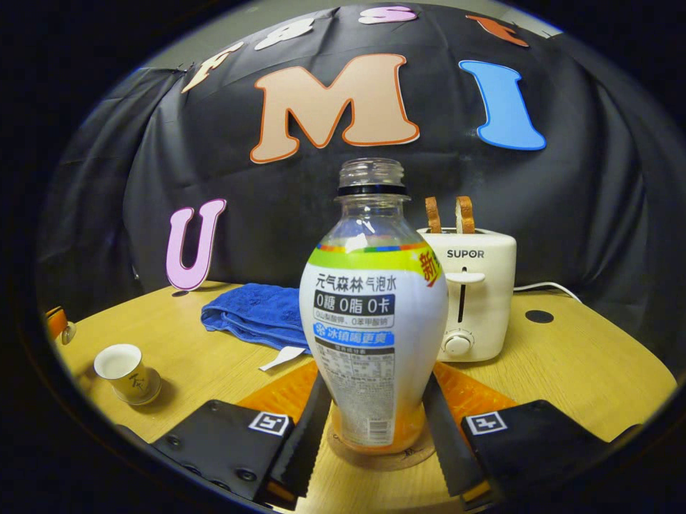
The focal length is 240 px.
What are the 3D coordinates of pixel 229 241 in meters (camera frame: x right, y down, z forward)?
(-0.334, -0.052, 0.614)

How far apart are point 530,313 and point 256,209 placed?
0.663 m

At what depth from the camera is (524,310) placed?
0.318 metres

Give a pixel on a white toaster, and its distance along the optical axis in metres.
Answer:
(476,293), 0.194 metres

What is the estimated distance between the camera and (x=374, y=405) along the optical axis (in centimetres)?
8.1

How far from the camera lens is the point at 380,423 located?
3.37 inches

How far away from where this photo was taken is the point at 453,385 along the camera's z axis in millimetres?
90

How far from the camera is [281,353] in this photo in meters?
0.271

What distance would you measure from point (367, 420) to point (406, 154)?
472mm

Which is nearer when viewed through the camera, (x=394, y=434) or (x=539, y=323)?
(x=394, y=434)

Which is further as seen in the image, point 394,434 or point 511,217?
point 511,217

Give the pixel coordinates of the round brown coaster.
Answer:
[380,462]

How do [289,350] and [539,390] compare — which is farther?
[289,350]

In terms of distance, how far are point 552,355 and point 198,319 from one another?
0.616 meters

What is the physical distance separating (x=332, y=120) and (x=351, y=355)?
50.0 centimetres

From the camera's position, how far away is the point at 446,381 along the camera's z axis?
9.6 centimetres

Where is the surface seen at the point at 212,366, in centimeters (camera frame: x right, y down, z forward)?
(-18.5, 16.3, 24.1)

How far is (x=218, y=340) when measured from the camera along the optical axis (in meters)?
0.316

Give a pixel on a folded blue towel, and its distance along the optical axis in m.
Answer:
[254,313], 0.355 m

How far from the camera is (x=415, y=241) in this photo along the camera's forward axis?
0.079 metres
